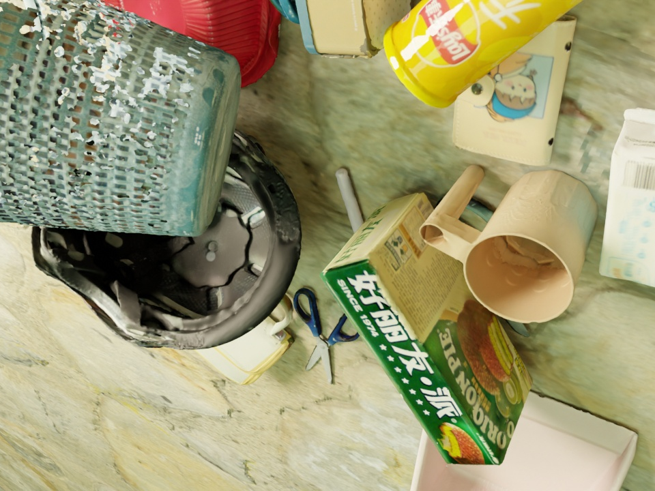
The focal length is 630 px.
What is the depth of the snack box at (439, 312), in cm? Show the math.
Endpoints: (365, 221), (504, 457)
True span ≈ 25.5 cm
Apparent span = √((504 - 365)² + (457 - 221)²) = 274 px
Distance = focal length · true span / apparent span = 630 · 25.5 / 274 = 58.6 cm
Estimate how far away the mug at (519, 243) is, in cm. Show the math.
Endpoints: (419, 228), (594, 228)
True span ≈ 14.1 cm
Apparent span = 594 - 419 = 175 px
Distance = focal length · true span / apparent span = 630 · 14.1 / 175 = 50.8 cm
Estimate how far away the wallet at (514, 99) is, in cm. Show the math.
Endpoints: (565, 15), (537, 166)
True span ≈ 11.9 cm
Apparent span = √((565 - 537)² + (166 - 15)²) = 154 px
Distance = focal length · true span / apparent span = 630 · 11.9 / 154 = 48.7 cm
